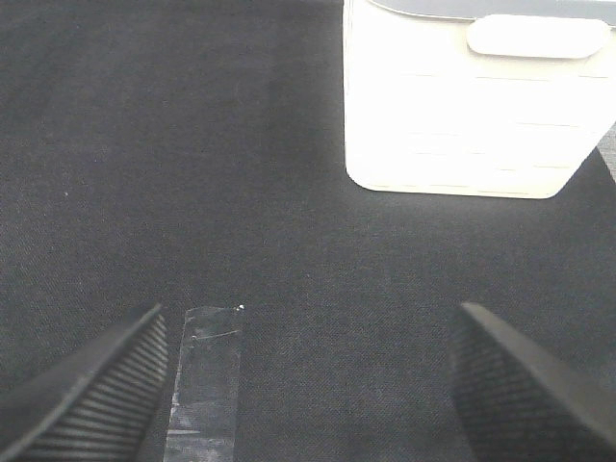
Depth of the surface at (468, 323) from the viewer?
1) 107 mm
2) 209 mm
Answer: 1
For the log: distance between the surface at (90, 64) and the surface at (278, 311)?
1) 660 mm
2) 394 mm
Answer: 2
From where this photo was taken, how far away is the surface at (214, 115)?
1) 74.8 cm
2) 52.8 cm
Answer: 2
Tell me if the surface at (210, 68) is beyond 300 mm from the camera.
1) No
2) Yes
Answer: 2
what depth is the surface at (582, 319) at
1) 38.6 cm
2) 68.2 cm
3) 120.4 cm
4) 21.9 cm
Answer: 1
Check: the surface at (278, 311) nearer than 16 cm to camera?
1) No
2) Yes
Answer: 1
